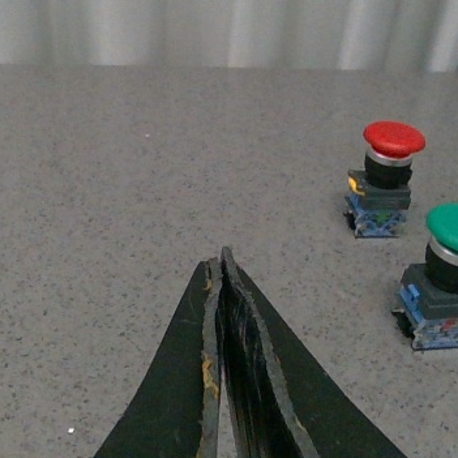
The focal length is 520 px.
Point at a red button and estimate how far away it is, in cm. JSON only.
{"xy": [394, 140], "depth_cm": 33.2}
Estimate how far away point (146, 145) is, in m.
0.485
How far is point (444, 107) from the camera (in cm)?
57.0
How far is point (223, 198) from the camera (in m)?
0.410
